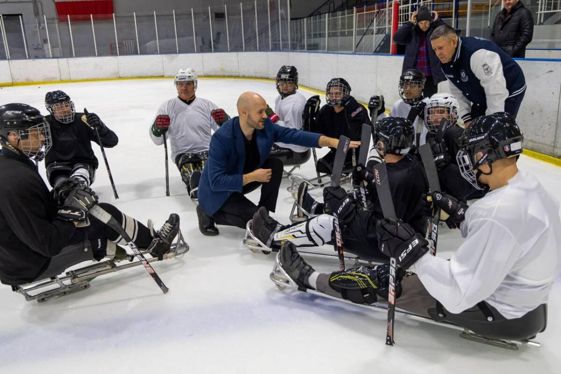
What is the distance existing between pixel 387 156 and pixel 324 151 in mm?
3289

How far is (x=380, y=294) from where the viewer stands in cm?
215

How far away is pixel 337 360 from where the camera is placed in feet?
6.48

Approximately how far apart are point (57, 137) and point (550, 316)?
3934mm

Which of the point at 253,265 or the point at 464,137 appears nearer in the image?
the point at 464,137

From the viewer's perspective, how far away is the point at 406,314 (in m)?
2.10

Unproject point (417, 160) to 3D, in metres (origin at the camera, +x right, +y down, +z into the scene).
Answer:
(0.82, -0.16, 2.68)

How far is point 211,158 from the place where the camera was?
310 centimetres

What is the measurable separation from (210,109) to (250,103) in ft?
5.44

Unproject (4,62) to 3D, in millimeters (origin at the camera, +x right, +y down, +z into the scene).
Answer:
(-9028, -4089, 14688)

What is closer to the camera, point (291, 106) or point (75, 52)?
point (291, 106)

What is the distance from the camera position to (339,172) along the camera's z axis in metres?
2.31

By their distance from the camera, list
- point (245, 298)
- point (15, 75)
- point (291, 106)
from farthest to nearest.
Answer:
point (15, 75) → point (291, 106) → point (245, 298)

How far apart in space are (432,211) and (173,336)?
1485 millimetres

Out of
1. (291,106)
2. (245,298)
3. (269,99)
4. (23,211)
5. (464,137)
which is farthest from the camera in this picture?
(269,99)

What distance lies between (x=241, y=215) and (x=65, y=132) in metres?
1.97

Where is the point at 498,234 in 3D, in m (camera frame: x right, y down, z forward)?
(0.71, 0.15, 1.46)

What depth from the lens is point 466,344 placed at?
6.64 feet

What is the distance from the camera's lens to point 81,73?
15.6 m

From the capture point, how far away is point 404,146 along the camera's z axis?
2336 millimetres

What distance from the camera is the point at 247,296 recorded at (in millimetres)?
2520

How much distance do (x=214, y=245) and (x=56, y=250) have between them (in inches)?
47.4

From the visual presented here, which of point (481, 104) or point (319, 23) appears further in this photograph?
point (319, 23)
